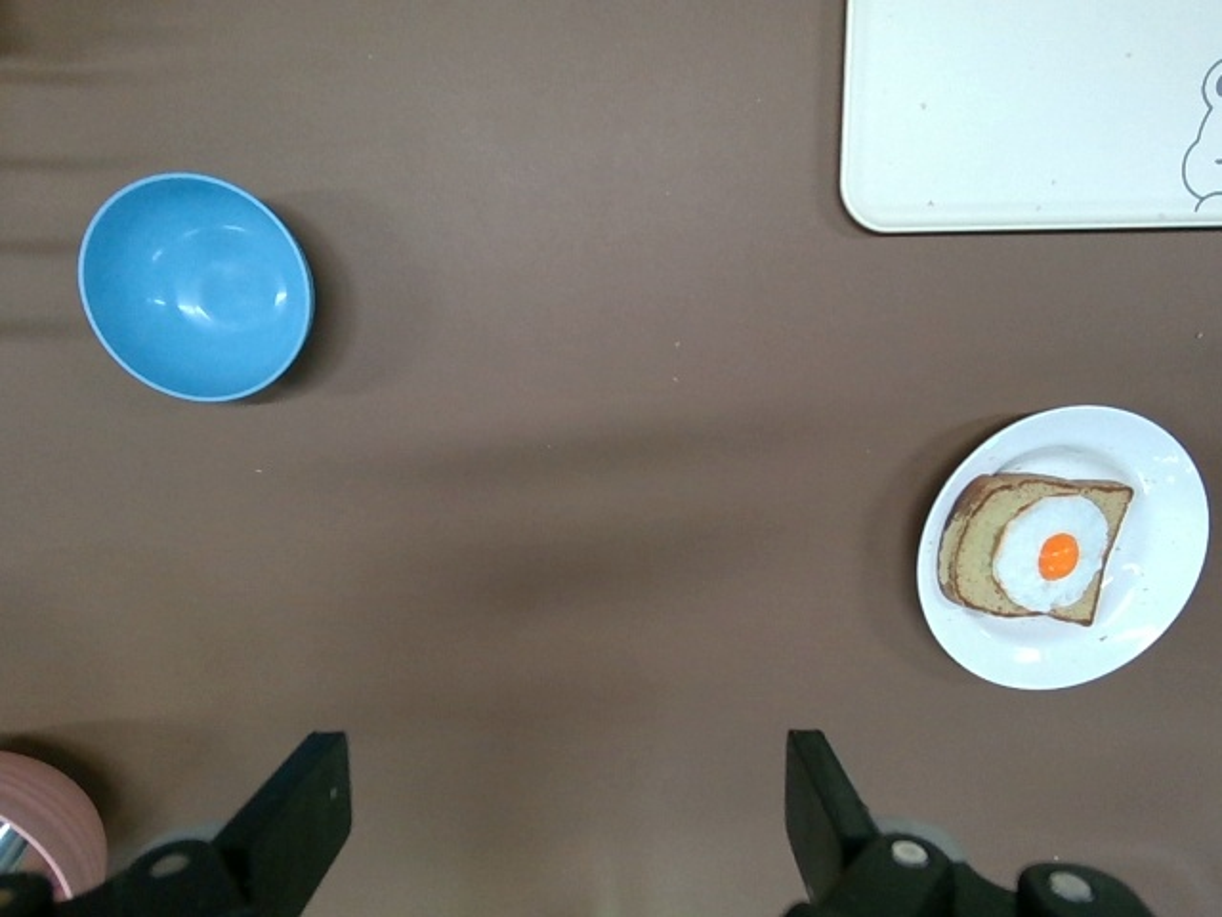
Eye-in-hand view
(1) i wonder if the plate at (1083,440) is wider than 500 mm
Solution: No
(2) Report the point-to-point distance between the bread at (990,501) and the blue bowl at (197,291). Use mm.
Solution: 560 mm
